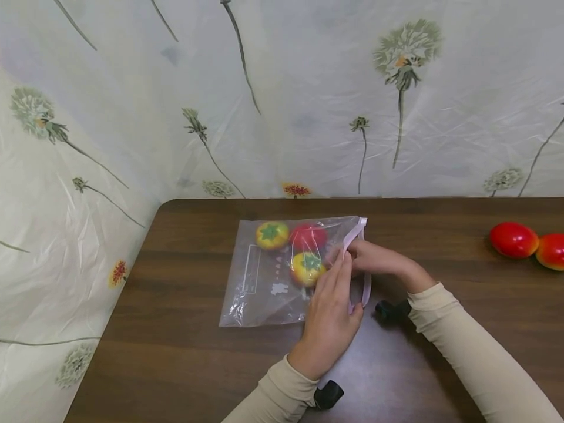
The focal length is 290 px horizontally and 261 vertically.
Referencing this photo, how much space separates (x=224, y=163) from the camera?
623 mm

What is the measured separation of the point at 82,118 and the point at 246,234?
38.7 centimetres

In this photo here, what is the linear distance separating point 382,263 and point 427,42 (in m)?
0.351

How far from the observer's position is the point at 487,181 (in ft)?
2.047

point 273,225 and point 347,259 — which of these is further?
point 273,225

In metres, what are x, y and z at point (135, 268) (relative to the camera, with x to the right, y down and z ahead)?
(-0.328, 0.142, 0.638)

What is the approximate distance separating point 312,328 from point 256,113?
399 mm

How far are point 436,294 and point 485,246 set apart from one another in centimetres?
25.1

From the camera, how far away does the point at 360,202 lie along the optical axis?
2.389 ft

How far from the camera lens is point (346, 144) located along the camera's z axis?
1.836ft

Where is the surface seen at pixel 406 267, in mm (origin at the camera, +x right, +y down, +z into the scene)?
(192, 95, 458)

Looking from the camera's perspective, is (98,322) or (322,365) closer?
(322,365)

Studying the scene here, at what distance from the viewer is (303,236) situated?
21.83 inches

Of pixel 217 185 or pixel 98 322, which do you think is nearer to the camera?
pixel 98 322

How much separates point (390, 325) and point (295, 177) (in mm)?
365

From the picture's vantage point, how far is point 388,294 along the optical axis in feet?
1.814

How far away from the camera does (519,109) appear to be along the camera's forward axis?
0.476 m

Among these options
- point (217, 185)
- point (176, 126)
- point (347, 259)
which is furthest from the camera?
point (217, 185)

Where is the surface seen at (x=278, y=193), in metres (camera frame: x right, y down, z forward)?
(-0.009, -0.049, 0.702)

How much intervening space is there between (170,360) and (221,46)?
57.2 cm

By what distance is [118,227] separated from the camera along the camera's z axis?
2.023 feet

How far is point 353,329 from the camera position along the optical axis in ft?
1.411

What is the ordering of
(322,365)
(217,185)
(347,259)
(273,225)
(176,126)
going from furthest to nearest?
(217,185) → (273,225) → (176,126) → (347,259) → (322,365)
